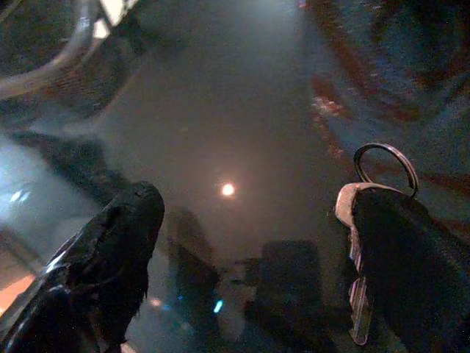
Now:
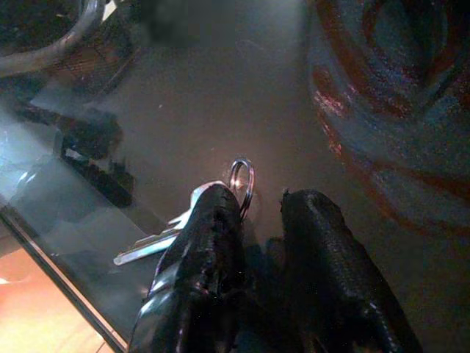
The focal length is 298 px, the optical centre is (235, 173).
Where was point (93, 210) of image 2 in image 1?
hidden
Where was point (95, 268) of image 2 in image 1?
hidden
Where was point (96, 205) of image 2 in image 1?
hidden
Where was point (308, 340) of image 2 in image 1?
on the gripper
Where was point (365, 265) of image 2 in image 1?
on the gripper
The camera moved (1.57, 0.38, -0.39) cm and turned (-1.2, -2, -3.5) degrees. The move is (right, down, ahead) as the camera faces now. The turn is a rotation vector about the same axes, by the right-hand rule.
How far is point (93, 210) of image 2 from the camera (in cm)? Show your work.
Same point in image 1: hidden, so can't triangulate
Estimated depth: about 13.7 cm
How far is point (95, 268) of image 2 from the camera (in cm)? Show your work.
Same point in image 1: hidden, so can't triangulate
Estimated depth: about 11.8 cm
